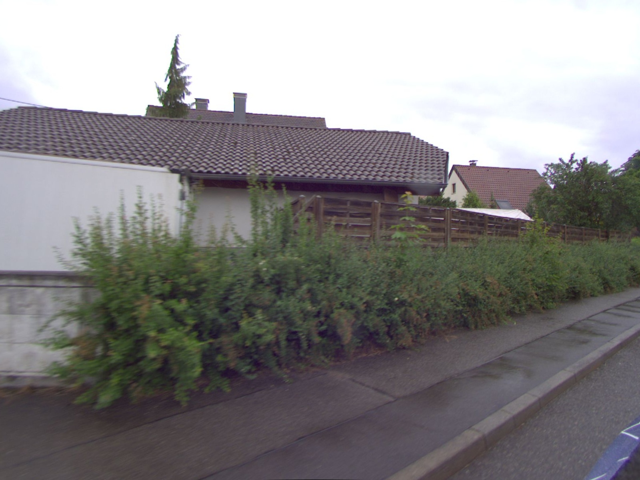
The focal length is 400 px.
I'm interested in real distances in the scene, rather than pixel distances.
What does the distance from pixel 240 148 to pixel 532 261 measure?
6320mm

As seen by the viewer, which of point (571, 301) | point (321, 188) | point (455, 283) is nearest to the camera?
point (455, 283)

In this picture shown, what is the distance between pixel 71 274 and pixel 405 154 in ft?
25.6

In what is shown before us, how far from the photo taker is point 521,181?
37707 mm

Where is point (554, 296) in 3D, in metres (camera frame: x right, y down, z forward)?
(5.08, 1.17, 8.68)

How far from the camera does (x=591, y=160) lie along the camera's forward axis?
16.7 metres

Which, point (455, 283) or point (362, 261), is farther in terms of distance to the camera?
point (455, 283)

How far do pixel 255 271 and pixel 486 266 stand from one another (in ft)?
14.7

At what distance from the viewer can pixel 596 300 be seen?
930 cm

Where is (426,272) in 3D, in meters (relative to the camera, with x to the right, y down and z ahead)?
(1.59, 0.46, 5.94)

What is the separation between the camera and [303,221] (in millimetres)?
5380

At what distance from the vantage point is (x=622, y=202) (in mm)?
16692

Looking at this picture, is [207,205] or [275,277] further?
[207,205]

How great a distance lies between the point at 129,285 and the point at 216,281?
104cm

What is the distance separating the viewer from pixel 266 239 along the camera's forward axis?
4.40 m

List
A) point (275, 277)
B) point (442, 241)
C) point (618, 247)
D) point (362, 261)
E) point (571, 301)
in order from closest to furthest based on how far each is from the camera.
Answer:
point (275, 277)
point (362, 261)
point (442, 241)
point (571, 301)
point (618, 247)

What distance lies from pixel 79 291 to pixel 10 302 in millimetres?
651

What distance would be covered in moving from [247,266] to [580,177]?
56.5 feet

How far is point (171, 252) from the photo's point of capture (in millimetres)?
3621

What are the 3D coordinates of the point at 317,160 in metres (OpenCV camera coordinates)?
(-0.05, -1.60, 8.25)

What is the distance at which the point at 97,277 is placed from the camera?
325 centimetres

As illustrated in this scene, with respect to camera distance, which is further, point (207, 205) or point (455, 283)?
point (207, 205)

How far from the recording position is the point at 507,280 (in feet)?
23.4
